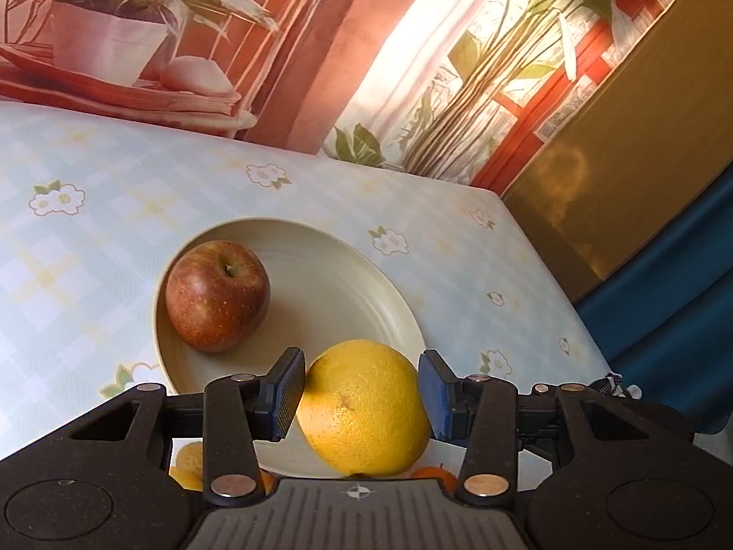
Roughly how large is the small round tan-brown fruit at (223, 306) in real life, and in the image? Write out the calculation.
Real size ≈ 5.7 cm
Endpoints: (194, 248), (241, 341)
Size in the image = sqrt((241 - 194)^2 + (341 - 248)^2) = 104 px
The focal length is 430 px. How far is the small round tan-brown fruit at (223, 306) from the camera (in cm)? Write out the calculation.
Depth = focal length * real size / size in the image = 430 * 5.7 / 104 = 23.6 cm
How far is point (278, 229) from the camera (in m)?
0.312
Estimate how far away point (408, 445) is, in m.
0.137
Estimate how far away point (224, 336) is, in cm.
21.9
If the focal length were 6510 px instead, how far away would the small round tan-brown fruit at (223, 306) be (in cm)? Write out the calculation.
Depth = focal length * real size / size in the image = 6510 * 5.7 / 104 = 356.8 cm
